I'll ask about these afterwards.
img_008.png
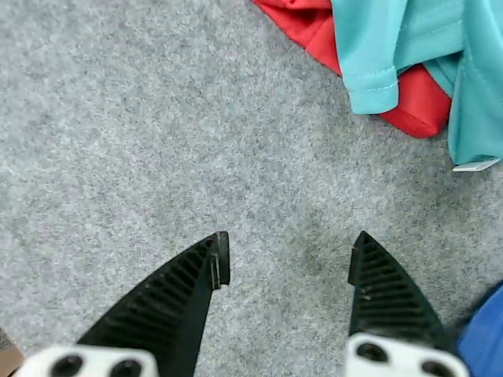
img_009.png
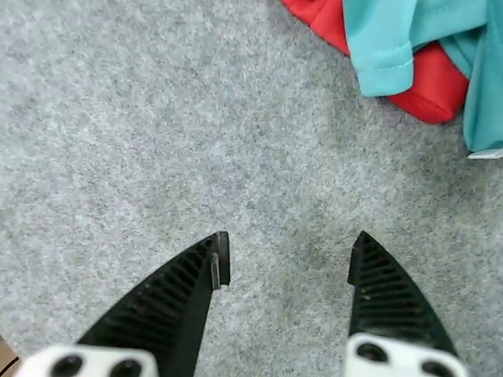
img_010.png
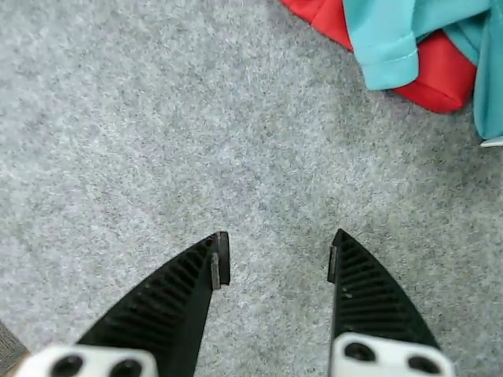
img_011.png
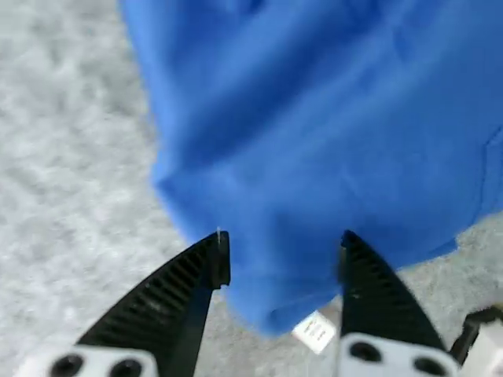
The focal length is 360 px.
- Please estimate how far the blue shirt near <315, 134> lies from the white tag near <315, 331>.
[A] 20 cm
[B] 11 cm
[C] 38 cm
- B
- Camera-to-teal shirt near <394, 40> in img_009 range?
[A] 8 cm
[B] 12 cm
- B
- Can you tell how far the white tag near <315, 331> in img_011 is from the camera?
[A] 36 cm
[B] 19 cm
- B
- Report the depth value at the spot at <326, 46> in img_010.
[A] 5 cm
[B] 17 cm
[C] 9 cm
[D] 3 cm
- B
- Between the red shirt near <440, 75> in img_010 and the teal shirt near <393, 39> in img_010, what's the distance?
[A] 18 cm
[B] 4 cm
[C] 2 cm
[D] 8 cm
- B
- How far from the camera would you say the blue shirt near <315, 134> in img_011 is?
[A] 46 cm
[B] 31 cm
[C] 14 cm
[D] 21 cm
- C
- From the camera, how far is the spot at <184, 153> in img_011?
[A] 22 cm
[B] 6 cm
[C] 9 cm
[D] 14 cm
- D
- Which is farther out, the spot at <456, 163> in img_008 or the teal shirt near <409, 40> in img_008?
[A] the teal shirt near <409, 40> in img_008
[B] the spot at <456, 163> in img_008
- B
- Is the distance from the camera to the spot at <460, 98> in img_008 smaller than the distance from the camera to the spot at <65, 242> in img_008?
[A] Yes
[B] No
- A
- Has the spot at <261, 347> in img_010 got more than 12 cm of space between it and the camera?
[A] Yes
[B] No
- A
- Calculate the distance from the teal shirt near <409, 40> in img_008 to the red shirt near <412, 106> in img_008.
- 3 cm
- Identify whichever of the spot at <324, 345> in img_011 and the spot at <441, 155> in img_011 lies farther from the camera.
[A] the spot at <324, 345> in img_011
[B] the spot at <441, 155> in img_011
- A
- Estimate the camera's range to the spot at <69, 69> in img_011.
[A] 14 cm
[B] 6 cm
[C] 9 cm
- A
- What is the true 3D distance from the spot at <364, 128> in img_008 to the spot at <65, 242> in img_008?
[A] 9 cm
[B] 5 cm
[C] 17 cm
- C
